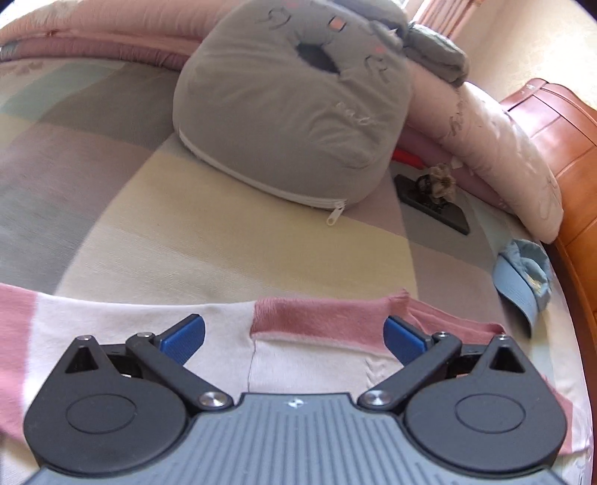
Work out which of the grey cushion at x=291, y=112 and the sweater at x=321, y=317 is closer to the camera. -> the sweater
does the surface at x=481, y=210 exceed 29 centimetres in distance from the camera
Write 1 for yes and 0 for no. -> 1
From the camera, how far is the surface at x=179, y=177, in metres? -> ~0.280 metres
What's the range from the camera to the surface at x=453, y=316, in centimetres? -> ~29.8 centimetres
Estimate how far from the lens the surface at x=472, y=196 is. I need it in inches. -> ~22.8 inches
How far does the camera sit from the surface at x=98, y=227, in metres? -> ~0.209 metres
